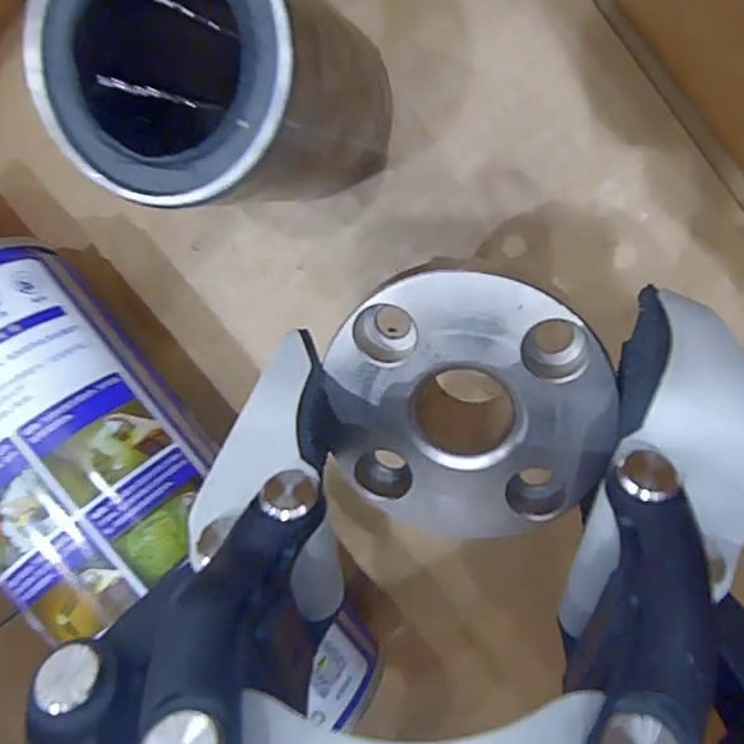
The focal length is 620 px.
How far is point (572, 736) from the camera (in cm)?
6.6
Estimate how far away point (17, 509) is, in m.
0.144
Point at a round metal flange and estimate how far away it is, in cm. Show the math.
Position in the image: (434, 403)
Endpoints: (339, 419), (615, 381)
Apparent size = sqrt((615 - 339)**2 + (419 - 381)**2) = 279 px
True size ~ 4.9 cm
Depth = focal length * true size / apparent size = 620 * 4.9 / 279 = 10.9 cm
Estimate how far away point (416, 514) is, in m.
0.116
